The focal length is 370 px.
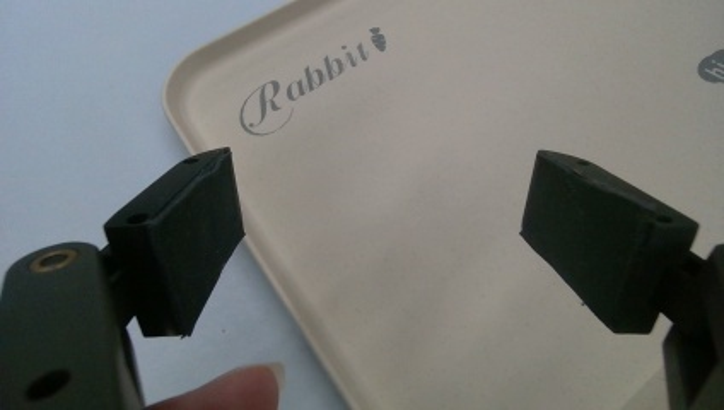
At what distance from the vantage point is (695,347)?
0.063 meters

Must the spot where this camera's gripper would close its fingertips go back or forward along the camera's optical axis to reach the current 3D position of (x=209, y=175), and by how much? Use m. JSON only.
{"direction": "back", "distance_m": 0.021}

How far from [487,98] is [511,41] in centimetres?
4.7

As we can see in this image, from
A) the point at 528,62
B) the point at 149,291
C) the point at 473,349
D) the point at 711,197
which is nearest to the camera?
the point at 149,291

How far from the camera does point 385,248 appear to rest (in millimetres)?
170

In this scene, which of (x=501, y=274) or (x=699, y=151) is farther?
(x=699, y=151)

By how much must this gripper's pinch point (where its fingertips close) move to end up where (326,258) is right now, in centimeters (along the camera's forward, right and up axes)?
(6.1, -2.1, -2.9)

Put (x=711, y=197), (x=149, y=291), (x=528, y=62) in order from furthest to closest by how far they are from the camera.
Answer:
(x=528, y=62) → (x=711, y=197) → (x=149, y=291)

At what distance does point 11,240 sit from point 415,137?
20.5cm

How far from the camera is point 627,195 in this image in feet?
0.246

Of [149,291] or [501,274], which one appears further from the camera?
[501,274]

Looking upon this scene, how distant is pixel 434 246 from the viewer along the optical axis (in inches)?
6.71

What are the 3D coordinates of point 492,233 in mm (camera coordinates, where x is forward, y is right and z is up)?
(172, 61, -13)

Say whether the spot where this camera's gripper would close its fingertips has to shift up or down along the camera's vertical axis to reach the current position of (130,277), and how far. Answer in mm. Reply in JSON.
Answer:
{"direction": "down", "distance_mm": 18}

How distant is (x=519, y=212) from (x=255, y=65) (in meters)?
0.167

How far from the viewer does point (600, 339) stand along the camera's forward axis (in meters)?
0.152

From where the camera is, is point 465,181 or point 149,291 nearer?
point 149,291

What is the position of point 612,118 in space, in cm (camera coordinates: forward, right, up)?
(19.7, 13.4, 4.6)

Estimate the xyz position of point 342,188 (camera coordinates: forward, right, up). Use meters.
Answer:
(0.183, -0.010, 0.008)

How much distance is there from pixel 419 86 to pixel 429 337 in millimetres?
134

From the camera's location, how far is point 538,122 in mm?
197

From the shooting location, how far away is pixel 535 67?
0.696 feet

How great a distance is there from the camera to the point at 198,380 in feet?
0.492

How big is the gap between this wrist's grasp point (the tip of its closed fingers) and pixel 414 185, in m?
0.079

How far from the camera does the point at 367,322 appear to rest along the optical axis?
157 millimetres

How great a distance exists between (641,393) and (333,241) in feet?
0.448

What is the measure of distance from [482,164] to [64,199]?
212 mm
